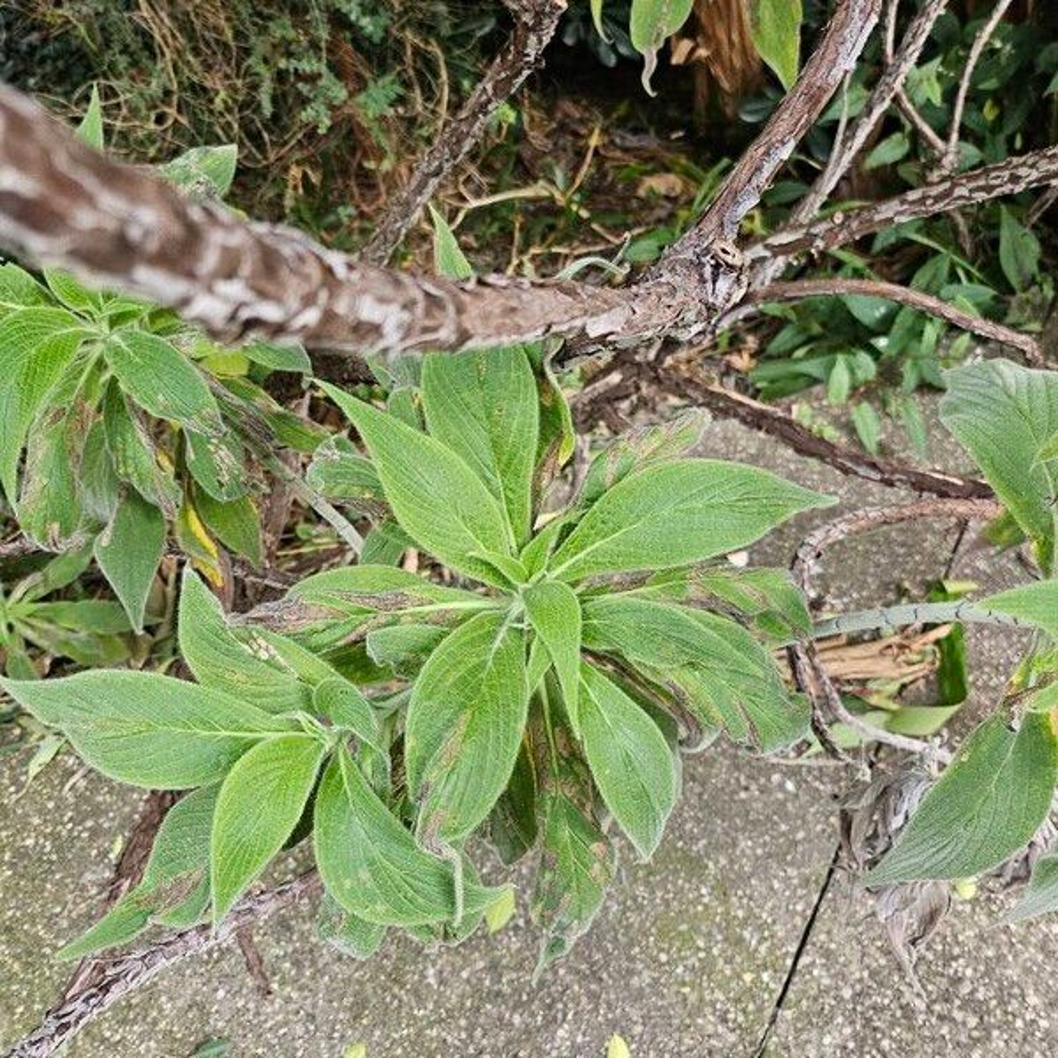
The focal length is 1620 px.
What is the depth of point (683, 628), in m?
0.914
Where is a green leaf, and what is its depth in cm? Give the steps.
Location: (678, 519)
Edges: (558, 551), (829, 498)
Size in pixels = √((829 − 558)² + (551 − 498)²) = 276 px
Actual size ≈ 15.7 cm
Depth = focal length × actual size ÷ size in pixels = 1620 × 15.7 ÷ 276 = 92.2 cm
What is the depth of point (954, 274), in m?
1.512
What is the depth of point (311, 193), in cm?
150.5
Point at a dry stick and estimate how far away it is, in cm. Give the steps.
Location: (817, 443)
Edges: (658, 379), (990, 496)
Size in pixels = √((990 − 658)² + (496 − 379)²) = 352 px
Actual size ≈ 26.6 cm
Depth = focal length × actual size ÷ size in pixels = 1620 × 26.6 ÷ 352 = 122.4 cm
